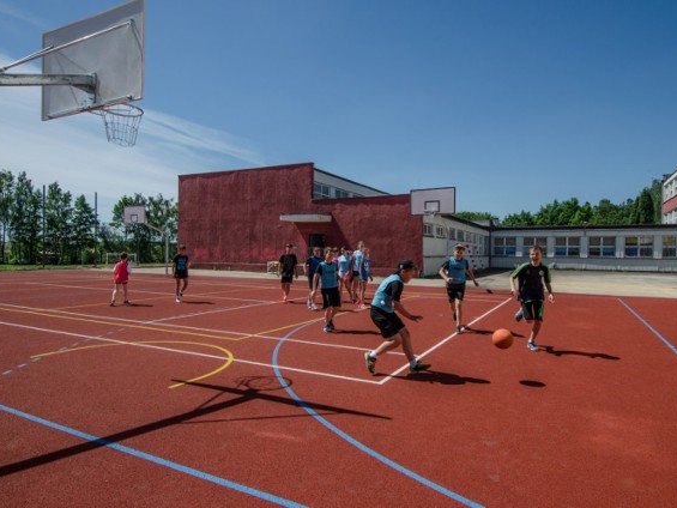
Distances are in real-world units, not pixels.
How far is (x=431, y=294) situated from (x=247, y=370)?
14.0m

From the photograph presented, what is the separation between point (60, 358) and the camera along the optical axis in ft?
25.5

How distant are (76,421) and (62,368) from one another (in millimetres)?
2600

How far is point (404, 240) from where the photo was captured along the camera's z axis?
29004mm

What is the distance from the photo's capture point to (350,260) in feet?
52.6

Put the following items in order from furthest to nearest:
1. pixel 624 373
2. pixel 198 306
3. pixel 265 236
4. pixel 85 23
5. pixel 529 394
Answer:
1. pixel 265 236
2. pixel 198 306
3. pixel 85 23
4. pixel 624 373
5. pixel 529 394

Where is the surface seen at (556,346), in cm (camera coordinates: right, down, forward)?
(468, 199, 912)

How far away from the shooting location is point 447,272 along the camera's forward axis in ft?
35.3

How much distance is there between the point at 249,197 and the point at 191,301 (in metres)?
20.5

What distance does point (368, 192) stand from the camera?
4383cm

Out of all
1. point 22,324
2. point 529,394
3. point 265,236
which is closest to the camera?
point 529,394

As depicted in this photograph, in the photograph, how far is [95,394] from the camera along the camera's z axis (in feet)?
19.5

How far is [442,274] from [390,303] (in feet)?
13.1

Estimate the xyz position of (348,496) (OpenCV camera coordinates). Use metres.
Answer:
(0.08, 2.05, 3.58)

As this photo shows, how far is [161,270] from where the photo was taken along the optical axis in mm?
43391

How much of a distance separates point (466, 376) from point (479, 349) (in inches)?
80.7

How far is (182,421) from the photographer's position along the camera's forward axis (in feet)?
16.7

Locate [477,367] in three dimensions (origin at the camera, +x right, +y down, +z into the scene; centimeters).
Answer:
(244, 199, 747)

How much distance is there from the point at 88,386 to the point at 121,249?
6859 cm

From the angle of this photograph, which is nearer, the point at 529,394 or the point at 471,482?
the point at 471,482

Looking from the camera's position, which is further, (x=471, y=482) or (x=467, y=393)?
(x=467, y=393)

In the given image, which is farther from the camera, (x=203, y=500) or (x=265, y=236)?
(x=265, y=236)

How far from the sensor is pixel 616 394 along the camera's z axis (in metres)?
6.12
